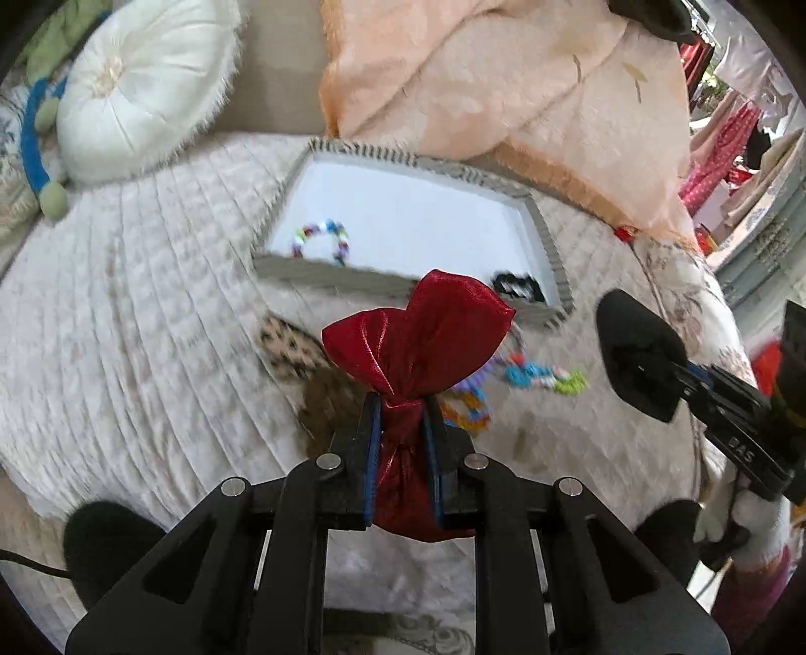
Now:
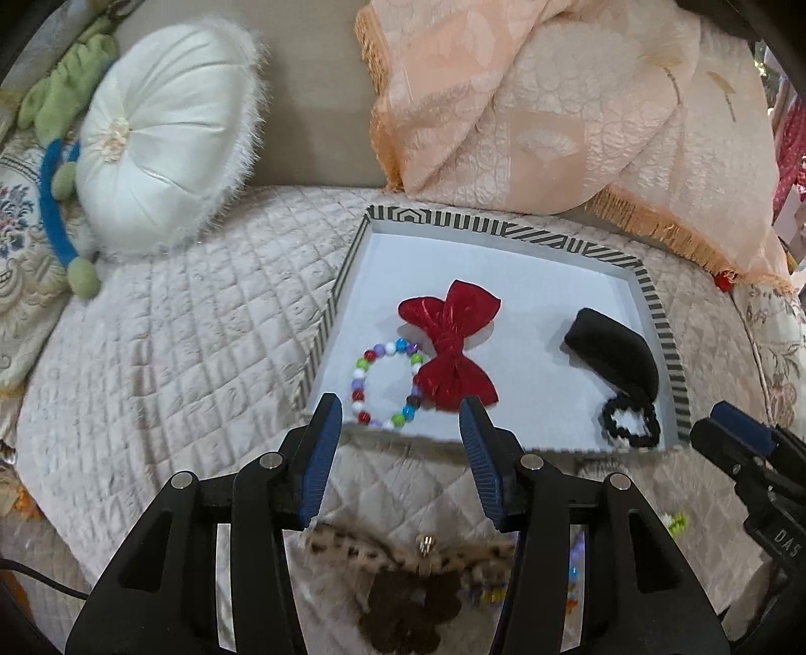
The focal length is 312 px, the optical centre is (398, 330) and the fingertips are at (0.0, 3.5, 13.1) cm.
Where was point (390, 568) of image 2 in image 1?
[322, 366]
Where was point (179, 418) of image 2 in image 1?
[147, 287]
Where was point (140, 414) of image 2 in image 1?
[111, 289]
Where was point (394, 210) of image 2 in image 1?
[331, 144]
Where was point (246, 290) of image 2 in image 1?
[209, 196]
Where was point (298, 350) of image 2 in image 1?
[251, 231]
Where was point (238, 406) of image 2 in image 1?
[200, 271]
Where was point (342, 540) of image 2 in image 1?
[283, 330]
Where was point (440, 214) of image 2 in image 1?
[366, 148]
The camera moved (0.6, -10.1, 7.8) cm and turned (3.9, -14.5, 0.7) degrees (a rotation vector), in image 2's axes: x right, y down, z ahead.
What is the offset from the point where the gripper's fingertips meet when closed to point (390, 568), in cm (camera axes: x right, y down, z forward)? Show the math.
Match in image 1: (322, 366)
Lens distortion: too large to triangulate
Depth by eye ≈ 14.6 cm
Right of the camera ≈ -0.5 cm
Down from the camera ≈ 14.2 cm
From the fingertips = (right, down, depth) − fingertips = (-0.5, 14.2, 14.6) − (0.0, 3.5, 13.1) = (-0.5, 10.7, 1.5) cm
Would the fingertips close on that exact spot? no
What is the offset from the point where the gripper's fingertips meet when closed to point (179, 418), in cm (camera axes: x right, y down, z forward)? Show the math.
Match in image 1: (147, 287)
Lens distortion: too large to triangulate
Depth by eye ≈ 21.6 cm
Right of the camera ≈ -19.2 cm
Down from the camera ≈ 7.7 cm
From the fingertips = (right, down, depth) − fingertips = (-19.2, 7.7, 21.6) − (0.0, 3.5, 13.1) = (-19.2, 4.2, 8.5) cm
Would the fingertips close on that exact spot? no
